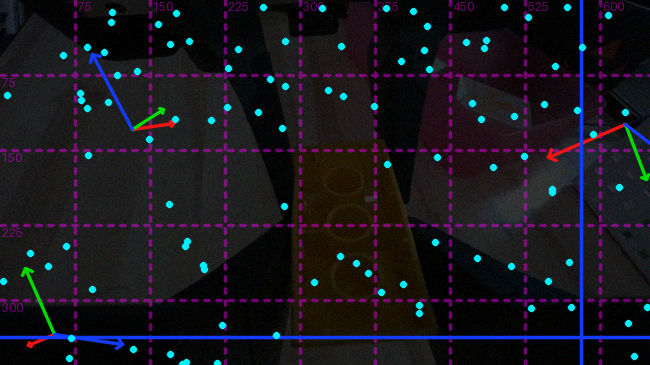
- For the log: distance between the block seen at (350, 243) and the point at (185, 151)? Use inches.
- approx. 9.1 inches
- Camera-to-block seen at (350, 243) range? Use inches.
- approx. 3.5 inches
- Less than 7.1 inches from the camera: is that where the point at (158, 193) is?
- no
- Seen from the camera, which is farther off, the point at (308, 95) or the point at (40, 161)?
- the point at (308, 95)
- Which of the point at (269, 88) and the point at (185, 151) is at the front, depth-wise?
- the point at (269, 88)
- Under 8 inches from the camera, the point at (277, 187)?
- yes
